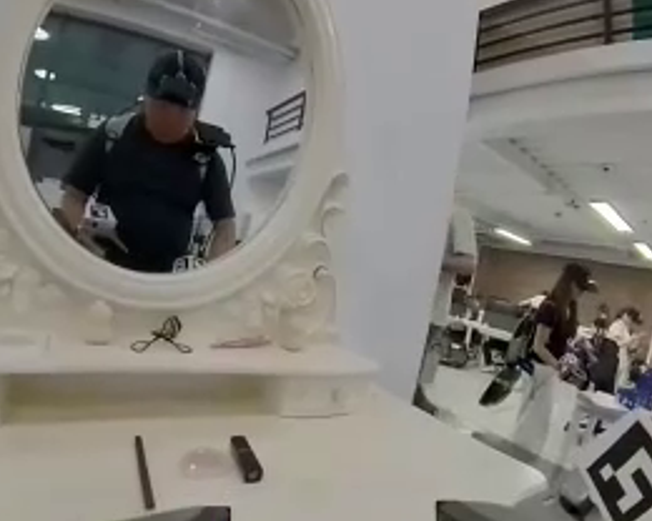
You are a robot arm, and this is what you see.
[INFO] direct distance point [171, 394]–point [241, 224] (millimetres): 300
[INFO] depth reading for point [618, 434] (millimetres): 194
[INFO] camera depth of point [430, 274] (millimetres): 923
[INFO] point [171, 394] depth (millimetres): 536
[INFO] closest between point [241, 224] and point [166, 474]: point [166, 474]
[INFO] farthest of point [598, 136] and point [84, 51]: point [598, 136]
